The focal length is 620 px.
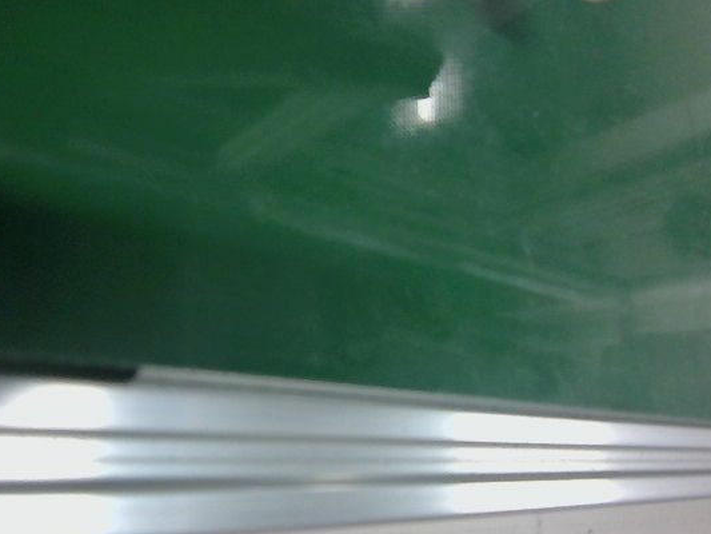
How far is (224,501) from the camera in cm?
8.7

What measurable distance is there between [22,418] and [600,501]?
0.12 meters

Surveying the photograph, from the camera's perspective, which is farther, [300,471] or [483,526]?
[483,526]

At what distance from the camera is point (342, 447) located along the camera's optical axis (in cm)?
10.0

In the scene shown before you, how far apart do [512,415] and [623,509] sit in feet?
1.50

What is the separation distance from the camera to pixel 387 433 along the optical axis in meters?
0.11

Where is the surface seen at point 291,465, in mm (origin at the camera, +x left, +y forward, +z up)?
(10, 94, -31)

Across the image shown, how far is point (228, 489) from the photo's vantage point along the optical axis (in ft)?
0.29

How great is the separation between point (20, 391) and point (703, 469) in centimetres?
18.3

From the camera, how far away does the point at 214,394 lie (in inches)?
3.51

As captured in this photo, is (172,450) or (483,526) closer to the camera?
(172,450)

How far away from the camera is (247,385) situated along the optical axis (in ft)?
0.30

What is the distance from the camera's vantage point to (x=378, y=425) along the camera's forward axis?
4.17 inches

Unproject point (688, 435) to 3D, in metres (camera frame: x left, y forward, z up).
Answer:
(-0.097, 0.178, -0.049)

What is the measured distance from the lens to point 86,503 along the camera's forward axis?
77 mm

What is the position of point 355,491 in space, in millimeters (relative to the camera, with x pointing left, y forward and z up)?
(0, 100, -37)

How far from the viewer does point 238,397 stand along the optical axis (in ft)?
0.30

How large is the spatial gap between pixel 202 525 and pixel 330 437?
0.080 feet

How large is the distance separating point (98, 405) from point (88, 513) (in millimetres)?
13
